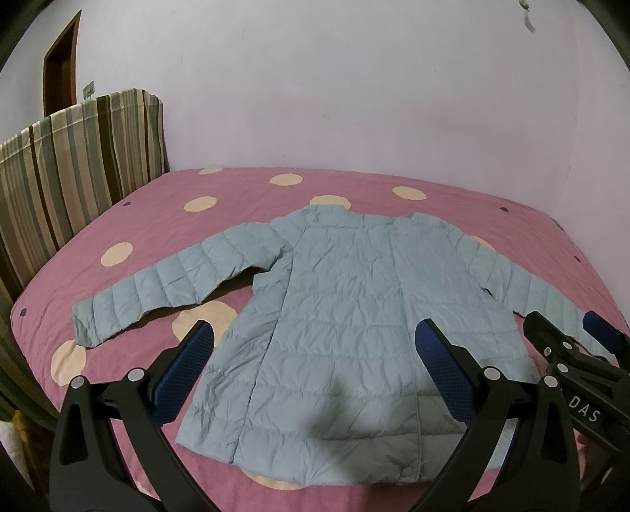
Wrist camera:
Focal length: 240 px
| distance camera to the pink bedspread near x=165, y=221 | 57.0 cm. |
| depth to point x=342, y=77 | 66.0 cm. |
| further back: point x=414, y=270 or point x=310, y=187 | Point x=310, y=187. |
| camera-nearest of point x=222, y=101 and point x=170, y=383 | Point x=170, y=383. |
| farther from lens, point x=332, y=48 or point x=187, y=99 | Point x=187, y=99. |
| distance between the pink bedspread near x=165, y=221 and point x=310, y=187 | 42.9 cm. |
